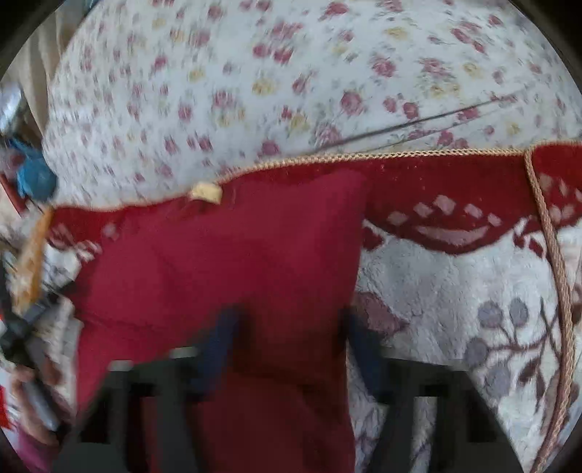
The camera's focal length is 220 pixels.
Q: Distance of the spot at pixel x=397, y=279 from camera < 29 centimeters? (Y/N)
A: Y
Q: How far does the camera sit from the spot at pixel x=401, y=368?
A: ~6.6 centimeters
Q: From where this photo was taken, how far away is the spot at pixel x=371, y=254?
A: ~16.7 centimeters
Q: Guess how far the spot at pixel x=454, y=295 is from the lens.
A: ~12.8 centimeters
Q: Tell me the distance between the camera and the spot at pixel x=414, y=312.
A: ~13.2 centimeters
